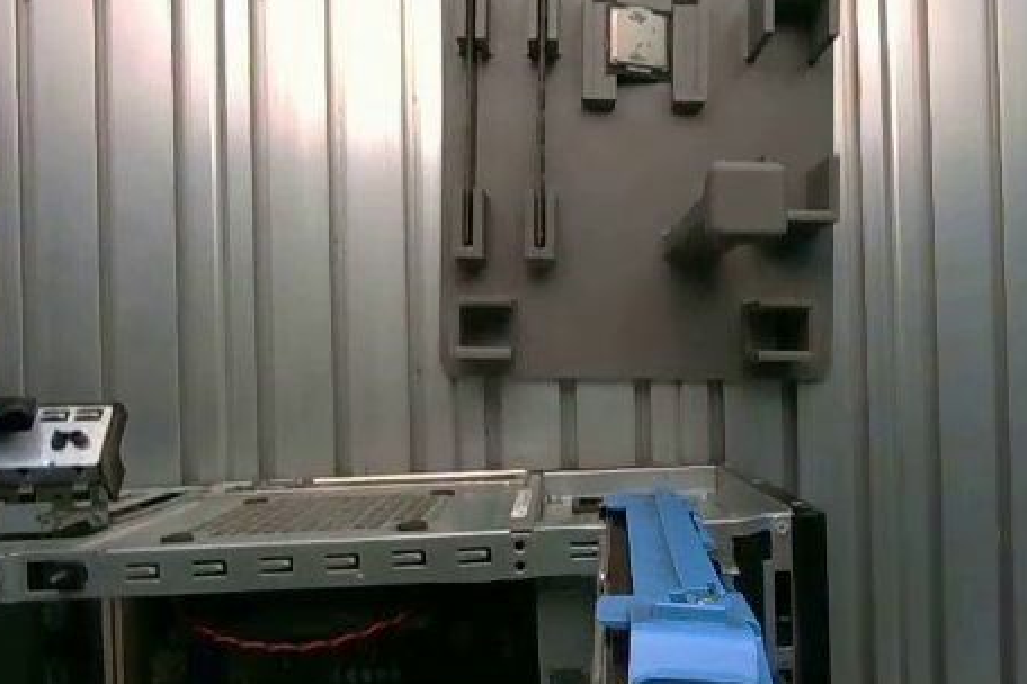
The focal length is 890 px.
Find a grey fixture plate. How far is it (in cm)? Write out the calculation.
Location: (588, 304)
Opposite edges: (444, 173), (836, 173)
Apparent size = 836 - 444 = 392 px
True size ≈ 20.1 cm
Depth = focal length * true size / apparent size = 890 * 20.1 / 392 = 45.6 cm
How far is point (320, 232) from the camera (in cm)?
46.6
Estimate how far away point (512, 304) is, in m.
0.435
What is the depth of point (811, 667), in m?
0.310
